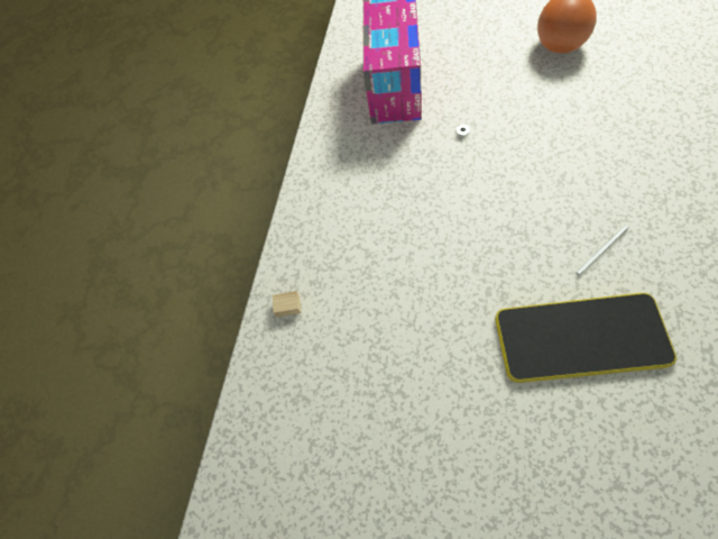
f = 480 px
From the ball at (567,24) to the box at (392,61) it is 21 centimetres.
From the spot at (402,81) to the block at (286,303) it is 28 centimetres.
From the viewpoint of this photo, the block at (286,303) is 49 centimetres away.
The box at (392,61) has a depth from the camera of 52 centimetres.
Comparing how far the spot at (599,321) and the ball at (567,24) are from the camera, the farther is the ball at (567,24).
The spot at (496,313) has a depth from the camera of 46 centimetres.
